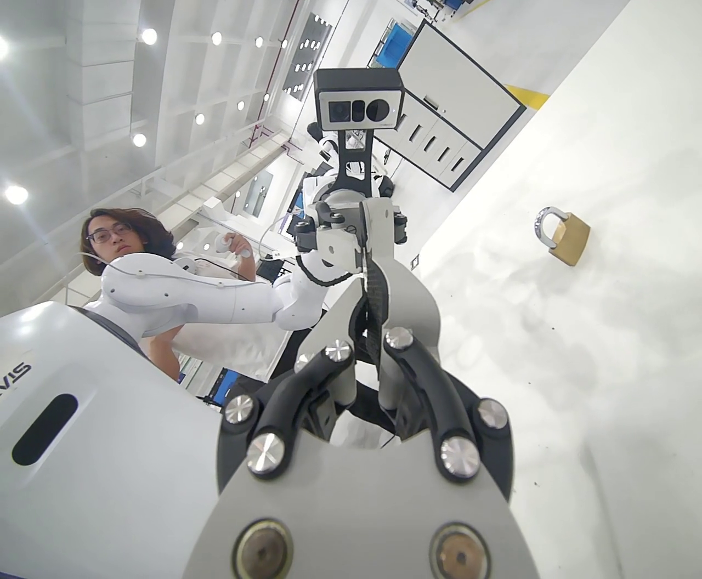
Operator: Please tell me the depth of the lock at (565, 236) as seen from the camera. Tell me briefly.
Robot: 0.8 feet or so.
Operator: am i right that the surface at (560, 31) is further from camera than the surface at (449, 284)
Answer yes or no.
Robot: Yes.
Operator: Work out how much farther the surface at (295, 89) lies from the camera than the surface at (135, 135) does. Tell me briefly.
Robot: Approximately 7.2 feet.
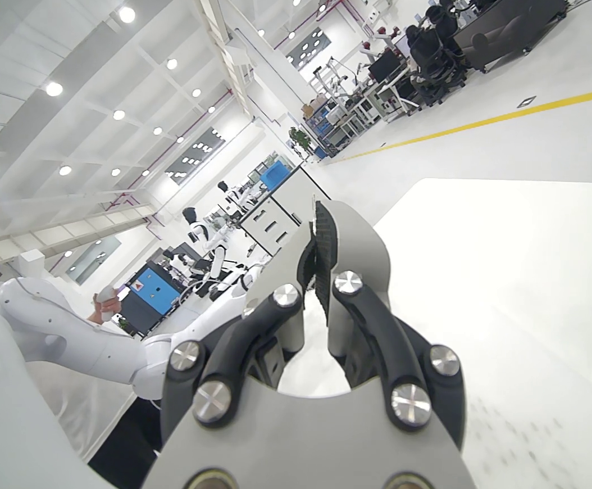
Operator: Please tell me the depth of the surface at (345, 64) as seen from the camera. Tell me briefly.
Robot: 18.9 feet or so.
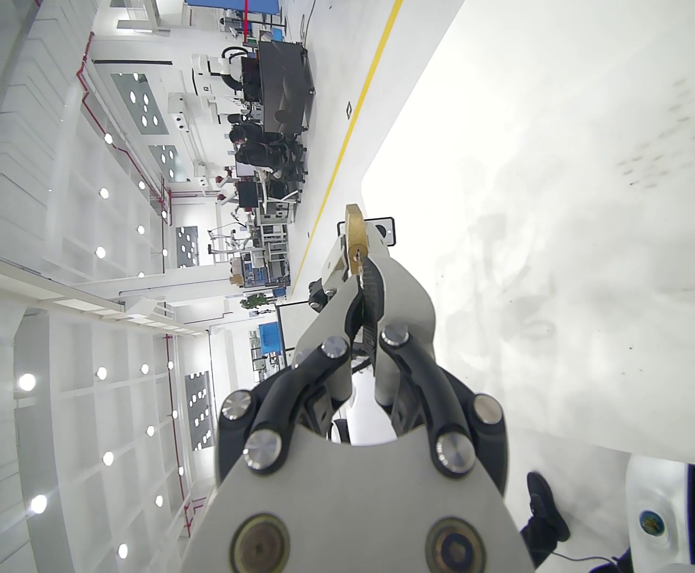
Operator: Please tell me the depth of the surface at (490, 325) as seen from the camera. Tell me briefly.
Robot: 1.3 feet or so.
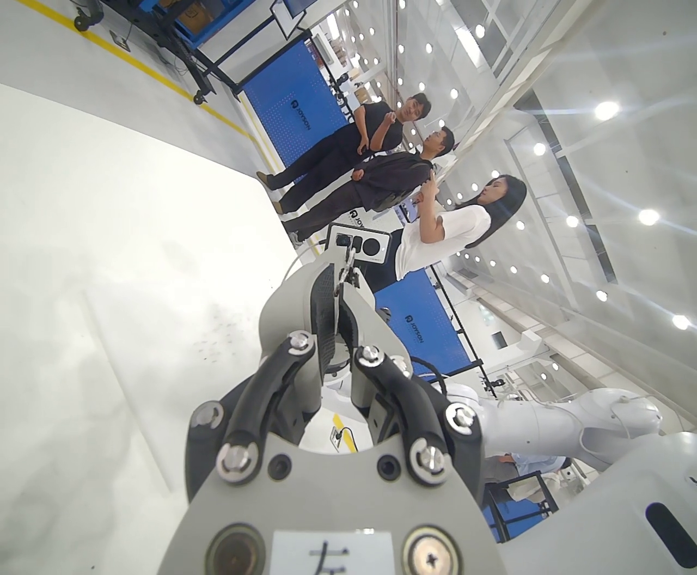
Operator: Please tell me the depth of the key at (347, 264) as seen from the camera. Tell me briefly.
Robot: 0.5 feet or so.
